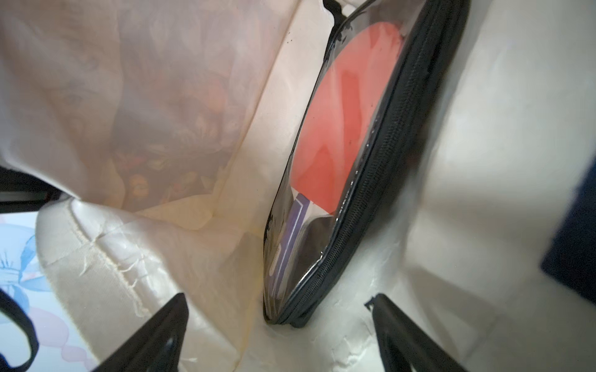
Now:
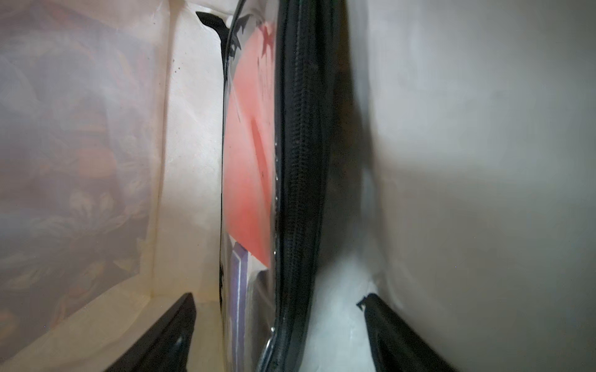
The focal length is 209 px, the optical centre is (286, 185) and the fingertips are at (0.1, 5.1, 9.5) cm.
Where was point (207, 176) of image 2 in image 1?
[282, 136]
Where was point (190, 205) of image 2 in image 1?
[261, 156]
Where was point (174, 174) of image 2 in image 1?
[258, 126]
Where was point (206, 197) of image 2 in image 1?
[275, 153]
